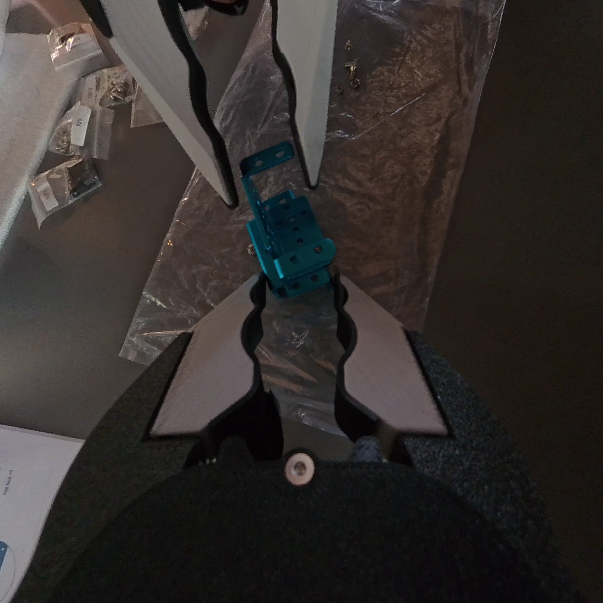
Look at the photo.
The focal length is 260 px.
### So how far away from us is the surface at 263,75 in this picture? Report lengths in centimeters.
Roughly 19.3 cm from the viewpoint.

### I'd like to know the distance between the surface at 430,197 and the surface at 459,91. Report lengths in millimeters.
Close to 76 mm.

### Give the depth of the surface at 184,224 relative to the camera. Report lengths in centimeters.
Maybe 18.2 cm.

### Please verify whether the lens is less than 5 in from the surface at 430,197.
No.

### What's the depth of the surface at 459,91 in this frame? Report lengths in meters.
The camera is 0.166 m from the surface at 459,91.

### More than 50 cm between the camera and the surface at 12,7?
No.

